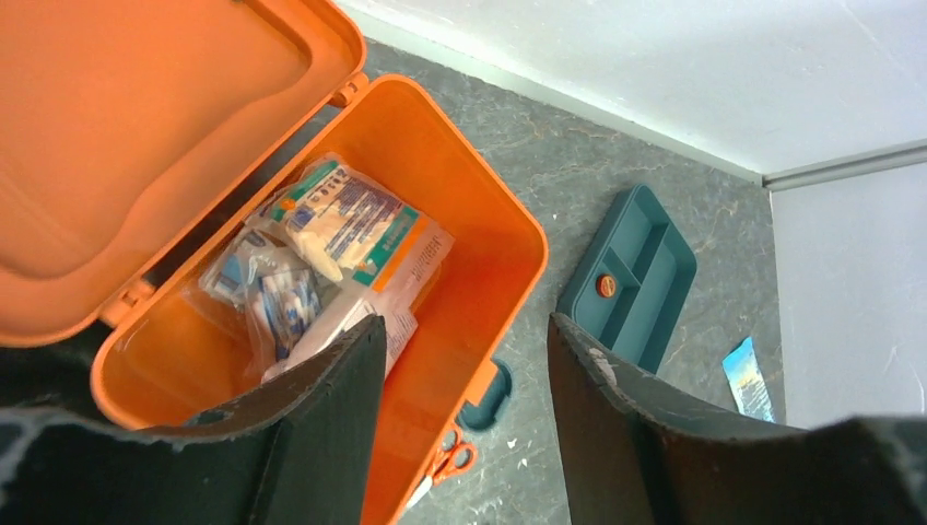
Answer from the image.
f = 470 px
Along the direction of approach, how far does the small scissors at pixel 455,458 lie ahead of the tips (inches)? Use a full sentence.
The along-axis distance from the fingertips to the small scissors at pixel 455,458 works out to 1.9 inches.

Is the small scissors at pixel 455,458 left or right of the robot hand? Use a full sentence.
Relative to the end effector, the small scissors at pixel 455,458 falls on the left.

